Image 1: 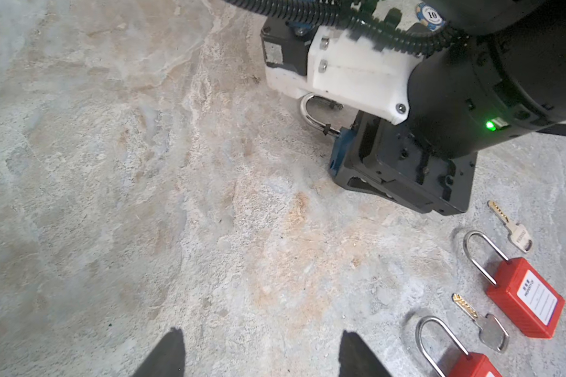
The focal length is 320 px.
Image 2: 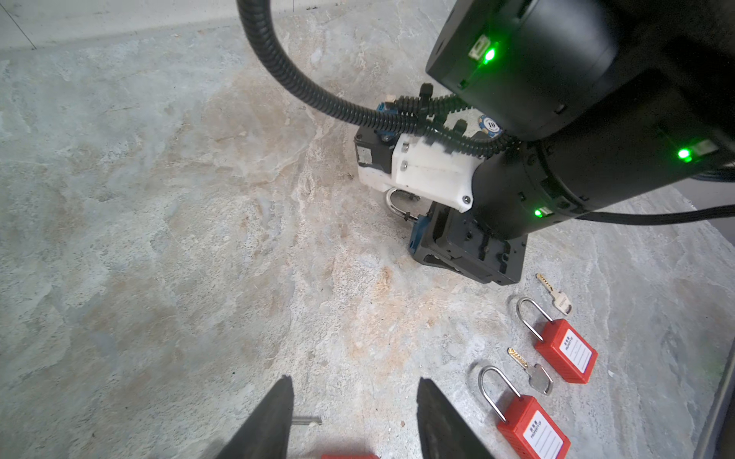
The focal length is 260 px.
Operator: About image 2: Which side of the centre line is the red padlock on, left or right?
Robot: right
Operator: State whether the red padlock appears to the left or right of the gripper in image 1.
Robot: right
